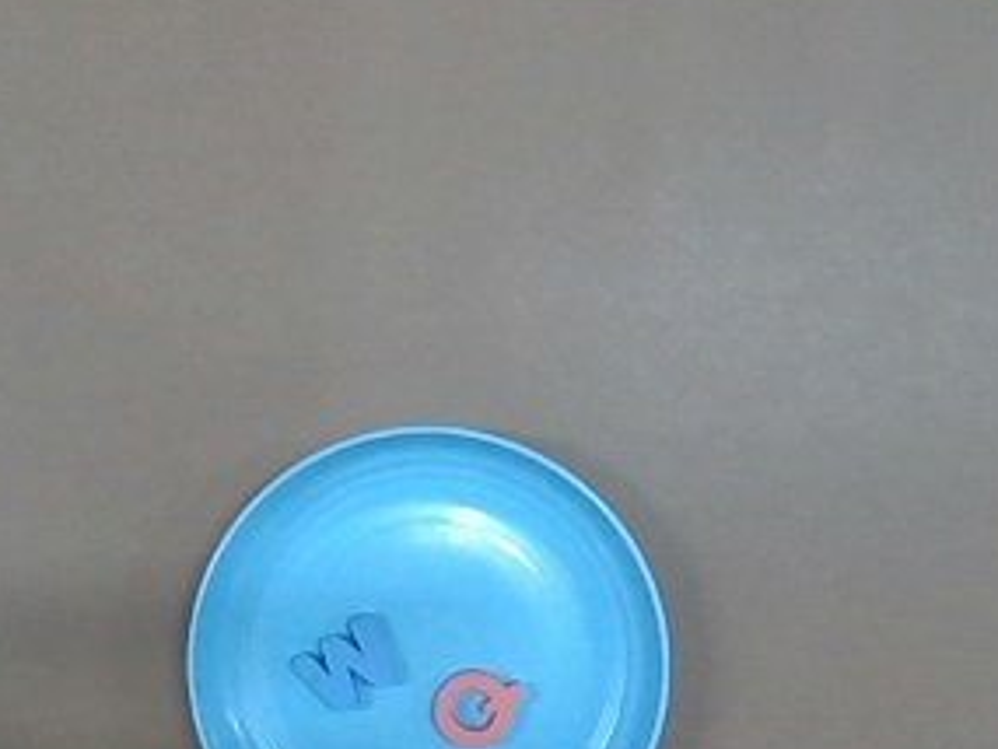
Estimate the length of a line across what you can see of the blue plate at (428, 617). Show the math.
True span ≈ 19.7 cm
Edges: (190, 666), (667, 666)
Span in pixels = 667 - 190 = 477 px
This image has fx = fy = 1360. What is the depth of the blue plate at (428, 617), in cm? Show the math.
Depth = focal length · true span / span in pixels = 1360 · 19.7 / 477 = 56.2 cm
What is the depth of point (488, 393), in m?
0.573
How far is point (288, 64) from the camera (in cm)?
56.9
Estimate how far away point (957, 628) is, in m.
0.571
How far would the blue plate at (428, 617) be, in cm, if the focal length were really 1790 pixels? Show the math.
Depth = focal length · true span / span in pixels = 1790 · 19.7 / 477 = 73.9 cm
